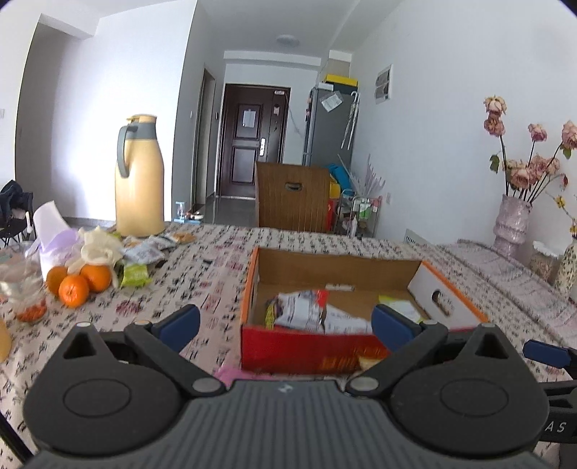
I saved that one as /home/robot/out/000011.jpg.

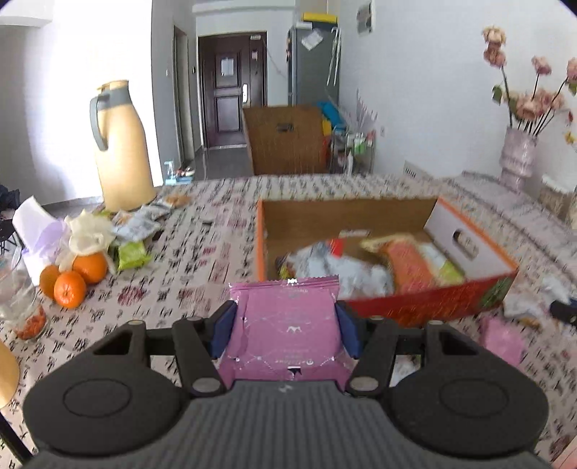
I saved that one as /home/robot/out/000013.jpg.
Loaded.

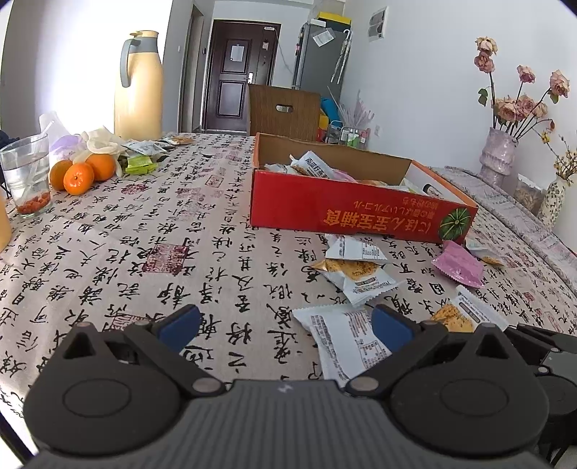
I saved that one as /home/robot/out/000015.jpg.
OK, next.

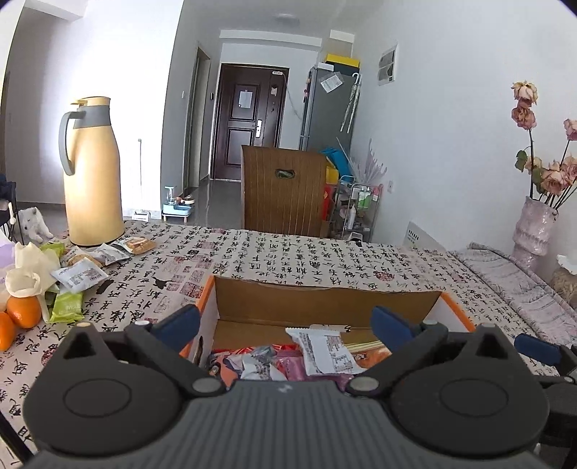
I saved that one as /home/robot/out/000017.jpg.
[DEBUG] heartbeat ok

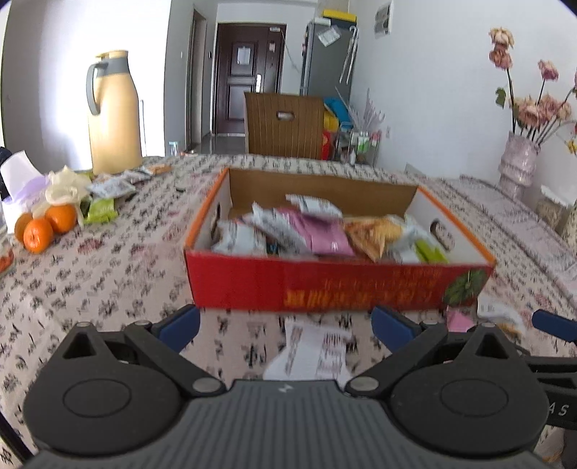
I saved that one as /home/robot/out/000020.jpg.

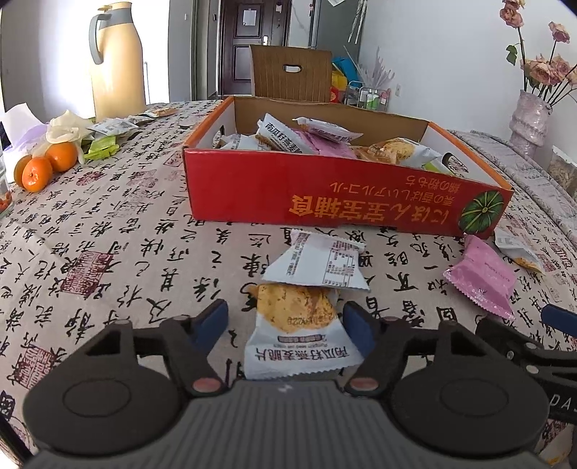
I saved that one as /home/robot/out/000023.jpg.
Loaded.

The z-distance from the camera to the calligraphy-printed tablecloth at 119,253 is 19.5 cm.
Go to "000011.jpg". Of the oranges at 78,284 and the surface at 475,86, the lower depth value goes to the oranges at 78,284.
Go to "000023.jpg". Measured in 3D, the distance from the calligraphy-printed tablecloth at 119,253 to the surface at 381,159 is 26.3 cm.
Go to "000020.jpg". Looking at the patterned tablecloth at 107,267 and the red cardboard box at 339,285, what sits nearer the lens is the red cardboard box.
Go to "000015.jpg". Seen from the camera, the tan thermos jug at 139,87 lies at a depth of 51.3 cm.
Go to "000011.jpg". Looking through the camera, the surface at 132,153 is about 54.8 cm away.
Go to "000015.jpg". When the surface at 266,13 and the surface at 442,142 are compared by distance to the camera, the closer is the surface at 442,142.
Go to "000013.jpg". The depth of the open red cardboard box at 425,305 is 24.6 cm.
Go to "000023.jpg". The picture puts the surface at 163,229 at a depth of 22.2 cm.
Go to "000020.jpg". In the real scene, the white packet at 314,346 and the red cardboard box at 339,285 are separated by 6.2 cm, point to point.
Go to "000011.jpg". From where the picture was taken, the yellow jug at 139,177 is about 57.1 cm away.
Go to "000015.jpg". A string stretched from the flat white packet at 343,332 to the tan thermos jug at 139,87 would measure 68.4 cm.
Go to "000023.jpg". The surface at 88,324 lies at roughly 14.0 cm from the camera.
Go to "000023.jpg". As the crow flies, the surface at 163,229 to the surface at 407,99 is 189.5 cm.
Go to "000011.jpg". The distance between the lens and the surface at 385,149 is 211.8 cm.
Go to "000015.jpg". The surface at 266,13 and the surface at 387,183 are 476.1 cm apart.
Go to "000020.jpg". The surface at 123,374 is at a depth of 5.5 cm.
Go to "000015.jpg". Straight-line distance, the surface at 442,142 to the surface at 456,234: 115.7 cm.
